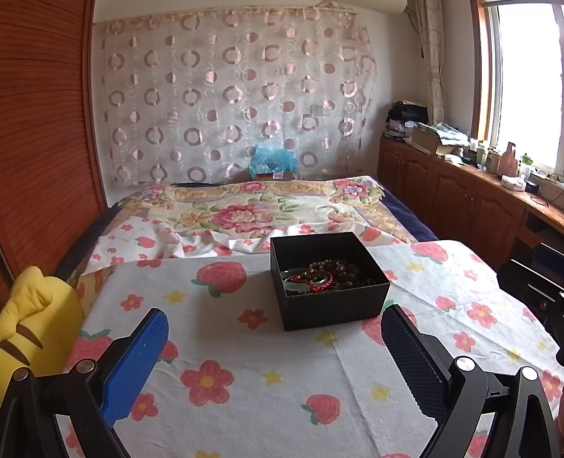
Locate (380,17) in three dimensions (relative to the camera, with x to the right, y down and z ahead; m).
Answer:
(0.878, -1.862, 1.667)

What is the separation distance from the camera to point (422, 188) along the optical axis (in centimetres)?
173.4

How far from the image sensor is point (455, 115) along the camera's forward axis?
168.6 cm

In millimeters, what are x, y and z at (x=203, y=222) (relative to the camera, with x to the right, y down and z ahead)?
(-344, -28, 1139)

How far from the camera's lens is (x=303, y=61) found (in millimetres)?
1814

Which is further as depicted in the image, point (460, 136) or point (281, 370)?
point (460, 136)

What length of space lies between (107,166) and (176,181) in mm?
654

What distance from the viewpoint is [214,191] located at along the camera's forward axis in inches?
56.61

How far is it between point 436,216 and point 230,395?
1794 millimetres

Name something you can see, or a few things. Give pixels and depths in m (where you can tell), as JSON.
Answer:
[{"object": "strawberry-print cloth", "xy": [233, 373], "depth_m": 0.246}, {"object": "black square box", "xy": [330, 282], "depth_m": 0.333}, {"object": "flowered cloth", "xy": [254, 395], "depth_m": 0.224}, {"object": "green bangle", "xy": [302, 284]}]

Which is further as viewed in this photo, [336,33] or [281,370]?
[336,33]

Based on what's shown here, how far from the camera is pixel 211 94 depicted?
1821 mm

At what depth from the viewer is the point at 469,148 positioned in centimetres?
150.5

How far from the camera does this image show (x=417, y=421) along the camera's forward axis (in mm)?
185

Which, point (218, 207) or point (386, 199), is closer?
point (218, 207)

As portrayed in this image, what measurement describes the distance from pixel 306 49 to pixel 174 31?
1.054 meters

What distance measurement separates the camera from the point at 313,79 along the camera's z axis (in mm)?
1889

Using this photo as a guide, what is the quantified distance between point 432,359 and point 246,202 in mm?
1299
